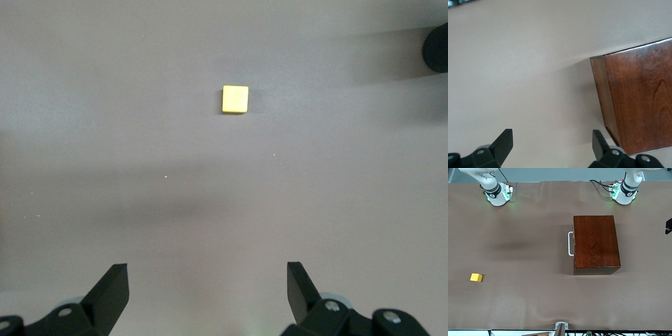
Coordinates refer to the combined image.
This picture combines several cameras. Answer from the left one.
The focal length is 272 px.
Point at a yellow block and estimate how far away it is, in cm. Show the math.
Location: (234, 99)
Edge pixels: (234, 114), (235, 85)
Apparent size = √((235 - 234)² + (114 - 85)²) = 29 px
True size ≈ 5.4 cm
Depth = focal length · true size / apparent size = 272 · 5.4 / 29 = 50.6 cm
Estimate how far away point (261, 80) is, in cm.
57.1
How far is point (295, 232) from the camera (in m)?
0.621
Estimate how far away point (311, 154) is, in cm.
59.3
